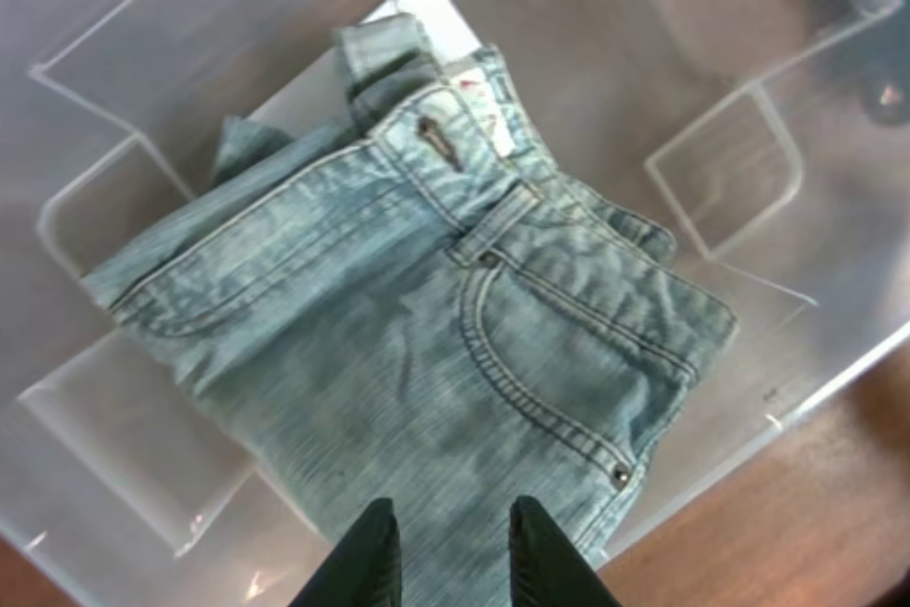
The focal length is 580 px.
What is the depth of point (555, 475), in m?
0.213
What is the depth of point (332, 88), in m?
0.299
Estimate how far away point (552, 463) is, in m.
0.214
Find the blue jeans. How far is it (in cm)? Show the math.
Position in the image: (420, 318)
Endpoints: (247, 124), (619, 519)
Size in pixels = √((619 - 247)² + (519 - 124)²) = 543 px
Physical size ≈ 23.2 cm
Distance = focal length × physical size / size in pixels = 580 × 23.2 / 543 = 24.8 cm
